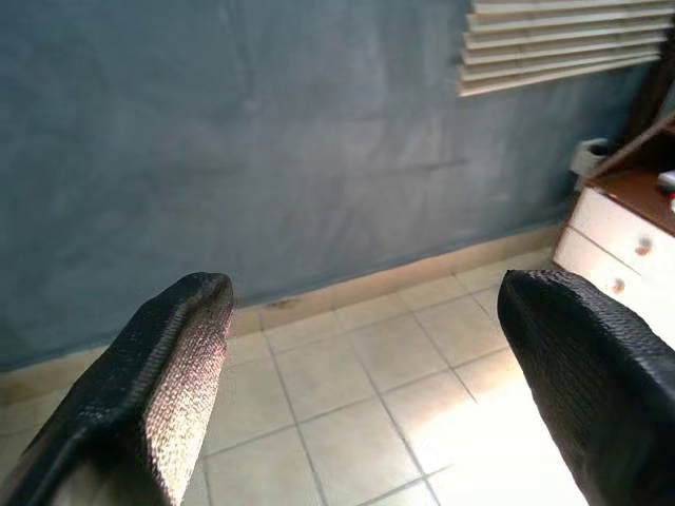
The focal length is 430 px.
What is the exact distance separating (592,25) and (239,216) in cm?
81.0

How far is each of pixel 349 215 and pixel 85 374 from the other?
89.4 cm

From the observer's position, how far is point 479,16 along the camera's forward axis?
750 millimetres

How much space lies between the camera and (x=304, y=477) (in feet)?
2.651

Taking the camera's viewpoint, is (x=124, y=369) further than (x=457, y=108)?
No

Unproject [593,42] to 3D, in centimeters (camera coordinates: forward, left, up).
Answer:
(89.0, -53.1, 44.1)

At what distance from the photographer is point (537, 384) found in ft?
0.282

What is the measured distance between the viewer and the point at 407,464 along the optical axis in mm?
826

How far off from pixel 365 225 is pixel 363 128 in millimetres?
235

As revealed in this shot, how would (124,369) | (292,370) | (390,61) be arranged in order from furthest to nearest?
(292,370) > (390,61) > (124,369)

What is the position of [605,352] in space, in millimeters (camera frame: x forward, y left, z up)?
(67, -42, -16)

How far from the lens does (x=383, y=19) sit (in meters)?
0.719

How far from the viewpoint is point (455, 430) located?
2.866 ft

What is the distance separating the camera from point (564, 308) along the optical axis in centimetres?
7.8

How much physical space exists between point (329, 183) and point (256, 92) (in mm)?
238

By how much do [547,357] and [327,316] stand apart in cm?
101.7

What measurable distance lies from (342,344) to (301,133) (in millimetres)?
498

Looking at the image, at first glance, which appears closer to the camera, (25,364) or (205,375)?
(205,375)

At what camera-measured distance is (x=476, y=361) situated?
0.992 meters

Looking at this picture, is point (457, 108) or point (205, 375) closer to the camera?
point (205, 375)

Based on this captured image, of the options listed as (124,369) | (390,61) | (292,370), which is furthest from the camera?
(292,370)

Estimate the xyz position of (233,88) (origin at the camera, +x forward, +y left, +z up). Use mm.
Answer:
(699, 172, 270)

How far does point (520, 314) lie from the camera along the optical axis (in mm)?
92
